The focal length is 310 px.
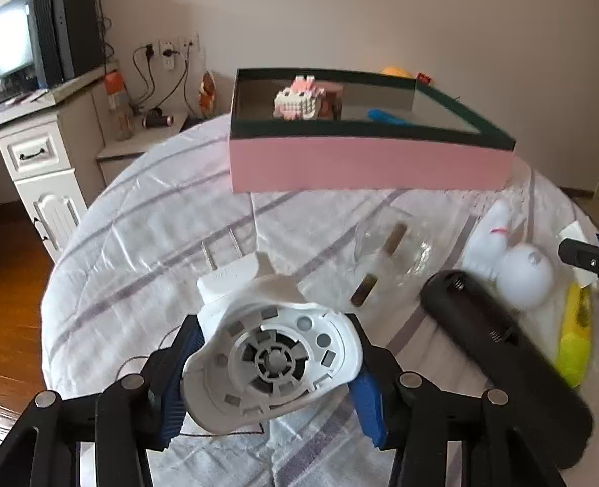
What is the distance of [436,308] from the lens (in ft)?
0.507

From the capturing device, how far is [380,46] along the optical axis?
1.134 metres

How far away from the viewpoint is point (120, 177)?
25.6 cm

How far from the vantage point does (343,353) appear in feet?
0.283

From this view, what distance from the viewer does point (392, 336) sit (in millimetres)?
148

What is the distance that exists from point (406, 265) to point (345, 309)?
0.181 ft

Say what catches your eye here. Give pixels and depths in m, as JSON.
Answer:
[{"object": "white bulb-like toy", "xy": [524, 274], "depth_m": 0.145}, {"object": "black remote", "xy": [506, 357], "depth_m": 0.125}, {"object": "pink-white block toy", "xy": [301, 99], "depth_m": 0.267}]

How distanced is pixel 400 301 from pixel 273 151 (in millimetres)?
138

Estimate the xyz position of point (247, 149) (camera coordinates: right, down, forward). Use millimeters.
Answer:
(-37, -69, 218)

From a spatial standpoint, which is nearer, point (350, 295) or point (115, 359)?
point (115, 359)

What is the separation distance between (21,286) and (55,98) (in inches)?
34.49

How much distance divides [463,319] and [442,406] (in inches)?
3.60

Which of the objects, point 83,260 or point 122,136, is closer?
point 83,260

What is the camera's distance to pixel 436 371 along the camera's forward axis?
0.133 m

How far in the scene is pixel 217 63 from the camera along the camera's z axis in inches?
43.06

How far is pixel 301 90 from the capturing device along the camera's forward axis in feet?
0.894

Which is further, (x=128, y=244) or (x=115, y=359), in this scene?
(x=128, y=244)

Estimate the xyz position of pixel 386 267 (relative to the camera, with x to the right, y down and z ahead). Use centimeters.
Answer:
(5.4, 1.5, 18.5)
